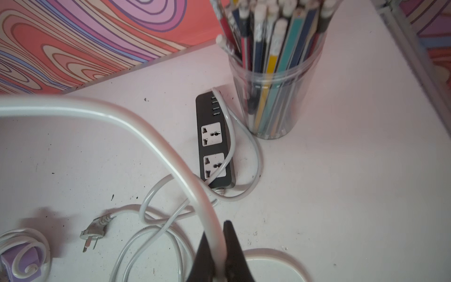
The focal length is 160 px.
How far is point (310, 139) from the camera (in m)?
0.245
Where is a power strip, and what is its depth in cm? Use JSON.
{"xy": [213, 138], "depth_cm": 25.8}
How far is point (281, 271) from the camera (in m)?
0.205
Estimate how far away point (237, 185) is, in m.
0.253
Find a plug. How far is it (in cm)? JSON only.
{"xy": [94, 232], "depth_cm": 27.8}
